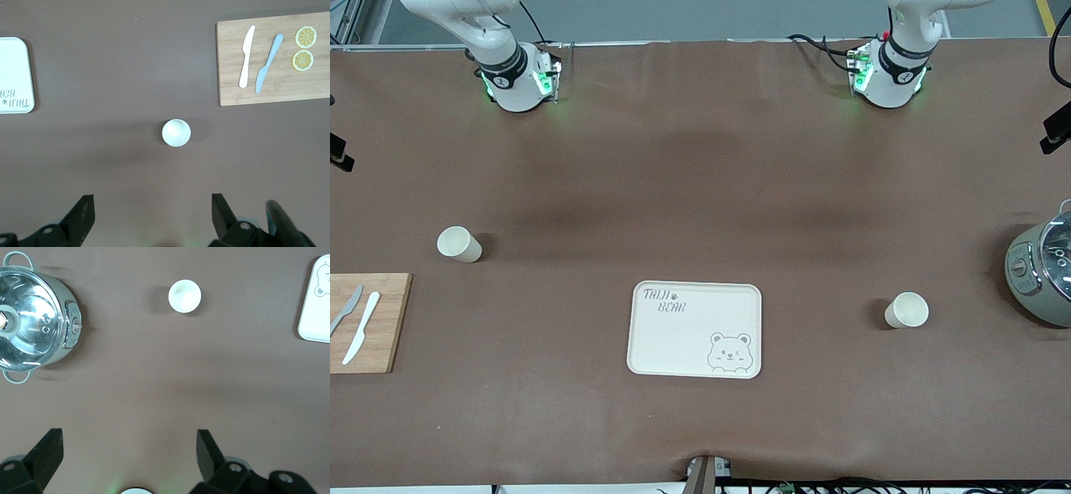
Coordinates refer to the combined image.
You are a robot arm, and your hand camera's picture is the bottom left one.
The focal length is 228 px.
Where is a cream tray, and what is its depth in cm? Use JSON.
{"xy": [315, 300], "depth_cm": 60.1}
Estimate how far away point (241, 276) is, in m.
0.608
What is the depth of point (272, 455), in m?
0.683
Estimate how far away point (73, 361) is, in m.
0.670
